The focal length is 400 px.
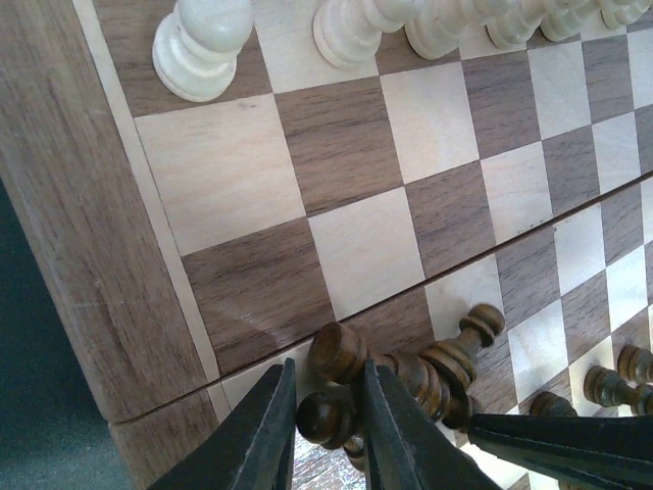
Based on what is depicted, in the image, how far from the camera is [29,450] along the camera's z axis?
0.314 feet

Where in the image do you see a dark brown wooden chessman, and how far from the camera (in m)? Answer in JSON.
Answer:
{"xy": [319, 417], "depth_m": 0.090}

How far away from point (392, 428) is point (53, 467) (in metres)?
0.089

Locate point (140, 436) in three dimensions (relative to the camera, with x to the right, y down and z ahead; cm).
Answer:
(-4.0, 4.0, 8.4)

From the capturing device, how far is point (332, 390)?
10.3cm

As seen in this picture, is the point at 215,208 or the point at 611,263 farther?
the point at 611,263

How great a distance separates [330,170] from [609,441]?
0.083 meters

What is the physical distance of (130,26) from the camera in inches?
3.03

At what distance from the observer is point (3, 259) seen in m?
0.091

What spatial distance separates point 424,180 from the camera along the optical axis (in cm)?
11.4

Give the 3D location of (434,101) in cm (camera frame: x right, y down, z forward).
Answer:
(3.0, -4.2, 11.3)

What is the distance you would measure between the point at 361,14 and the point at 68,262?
0.251 feet

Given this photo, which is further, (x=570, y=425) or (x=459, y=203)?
(x=459, y=203)

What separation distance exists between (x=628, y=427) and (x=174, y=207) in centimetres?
10.2

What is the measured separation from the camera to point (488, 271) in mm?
128

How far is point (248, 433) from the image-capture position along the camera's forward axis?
6.2cm

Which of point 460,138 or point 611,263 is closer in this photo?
point 460,138

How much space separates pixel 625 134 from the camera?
16.0cm
